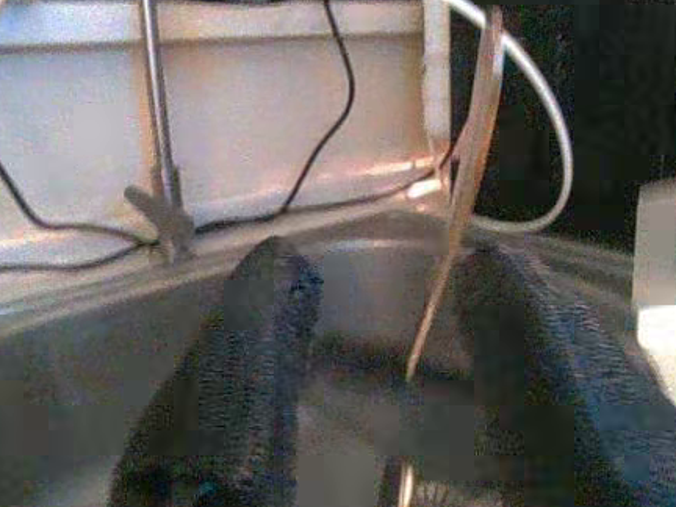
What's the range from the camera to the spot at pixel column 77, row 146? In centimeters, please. From where the picture was taken, the spot at pixel column 77, row 146 is about 56.9 centimeters away.
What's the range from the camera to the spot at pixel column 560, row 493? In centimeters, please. From where the picture was taken, the spot at pixel column 560, row 493 is about 6.5 centimeters away.
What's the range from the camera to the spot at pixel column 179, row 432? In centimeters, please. From where the picture was taken, the spot at pixel column 179, row 432 is about 6.4 centimeters away.
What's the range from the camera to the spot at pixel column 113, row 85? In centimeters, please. From where the picture was taken, the spot at pixel column 113, row 85 is about 57.2 centimeters away.
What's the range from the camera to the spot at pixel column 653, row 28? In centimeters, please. From where the picture was taken, the spot at pixel column 653, row 28 is about 49.4 centimeters away.
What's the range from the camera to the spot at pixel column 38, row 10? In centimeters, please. From where the picture was taken, the spot at pixel column 38, row 10 is about 50.4 centimeters away.
